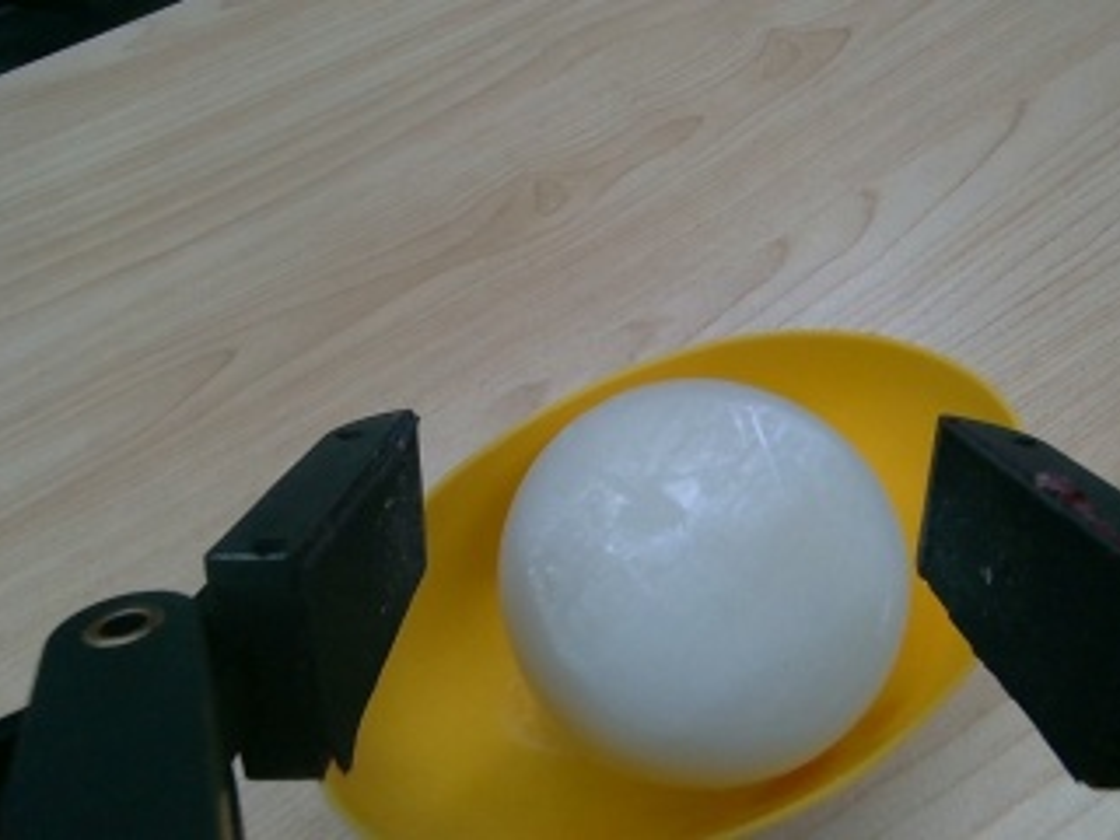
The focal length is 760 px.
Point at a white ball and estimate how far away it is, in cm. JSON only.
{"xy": [705, 565], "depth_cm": 11.2}
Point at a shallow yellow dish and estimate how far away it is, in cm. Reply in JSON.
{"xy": [470, 771], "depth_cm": 12.8}
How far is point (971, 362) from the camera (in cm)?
20.0
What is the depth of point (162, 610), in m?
0.066
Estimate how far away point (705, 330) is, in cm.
21.0
